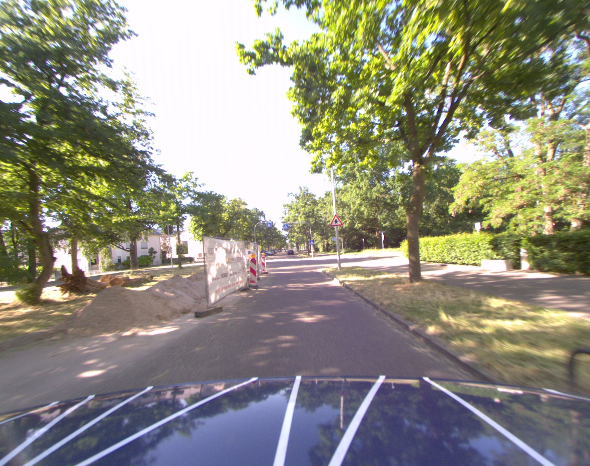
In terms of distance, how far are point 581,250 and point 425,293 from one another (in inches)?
187

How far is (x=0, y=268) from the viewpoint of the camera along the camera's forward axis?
670 inches

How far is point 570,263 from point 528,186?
11322 millimetres

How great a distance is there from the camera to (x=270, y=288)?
1075 cm

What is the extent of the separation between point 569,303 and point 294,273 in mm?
13488

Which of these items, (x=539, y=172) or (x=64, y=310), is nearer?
(x=64, y=310)

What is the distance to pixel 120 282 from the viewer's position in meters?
11.4

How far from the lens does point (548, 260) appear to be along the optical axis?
7.88 metres

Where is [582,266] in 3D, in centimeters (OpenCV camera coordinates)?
(826, 97, 693)

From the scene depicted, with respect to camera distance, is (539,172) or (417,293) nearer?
(417,293)

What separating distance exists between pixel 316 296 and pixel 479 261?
25.5 feet

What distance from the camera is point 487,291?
22.6ft

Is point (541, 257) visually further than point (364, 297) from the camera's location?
Yes

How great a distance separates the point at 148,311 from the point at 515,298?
9.16 m

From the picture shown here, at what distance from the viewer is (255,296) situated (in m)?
9.23

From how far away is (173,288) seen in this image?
8184mm

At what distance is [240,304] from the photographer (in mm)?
7860

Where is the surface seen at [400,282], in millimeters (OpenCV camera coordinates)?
(3841, 1819, 8839)

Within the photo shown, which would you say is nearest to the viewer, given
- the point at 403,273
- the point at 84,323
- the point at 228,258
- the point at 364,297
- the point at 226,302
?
the point at 84,323

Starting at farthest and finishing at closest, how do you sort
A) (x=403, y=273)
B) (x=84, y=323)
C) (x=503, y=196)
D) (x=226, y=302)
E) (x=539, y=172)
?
(x=503, y=196) → (x=539, y=172) → (x=403, y=273) → (x=226, y=302) → (x=84, y=323)

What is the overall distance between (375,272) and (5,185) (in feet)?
51.9

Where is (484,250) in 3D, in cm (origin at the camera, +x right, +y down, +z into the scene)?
(795, 75, 1023)

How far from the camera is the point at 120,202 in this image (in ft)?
51.8
